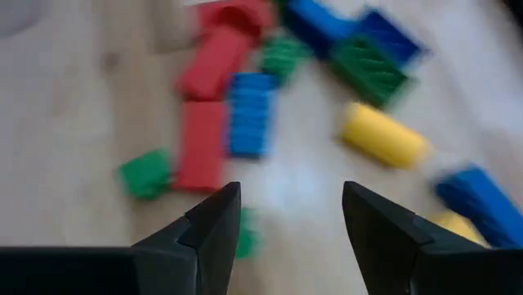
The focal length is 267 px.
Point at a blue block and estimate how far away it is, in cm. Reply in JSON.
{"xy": [249, 115], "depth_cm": 19.5}
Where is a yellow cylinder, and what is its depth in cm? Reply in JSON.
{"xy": [384, 135], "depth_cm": 19.6}
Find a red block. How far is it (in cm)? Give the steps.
Pixel: (205, 140)
Opposite edges: (197, 190), (204, 101)
Size in pixels = sqrt((204 - 197)^2 + (190 - 101)^2) = 89 px
Real size ≈ 6.1 cm
Distance = focal length * real size / size in pixels = 267 * 6.1 / 89 = 18.3 cm
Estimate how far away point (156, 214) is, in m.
0.191
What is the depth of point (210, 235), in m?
0.068
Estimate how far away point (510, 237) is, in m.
0.181
